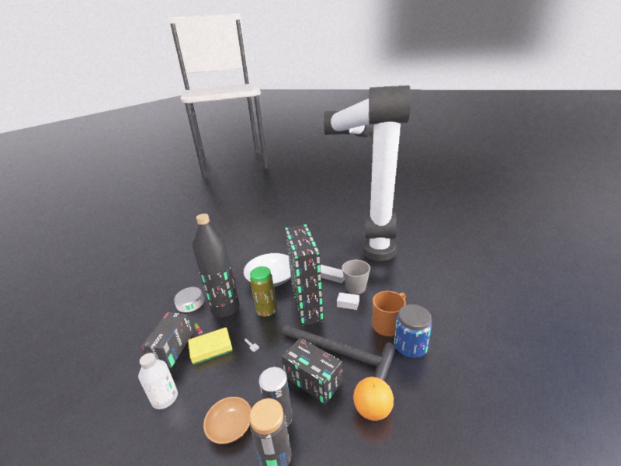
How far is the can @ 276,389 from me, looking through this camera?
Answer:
62.6 cm
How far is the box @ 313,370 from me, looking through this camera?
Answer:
72.6 cm
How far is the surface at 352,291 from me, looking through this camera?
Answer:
103.7 cm
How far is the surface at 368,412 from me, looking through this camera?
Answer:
66.3 cm
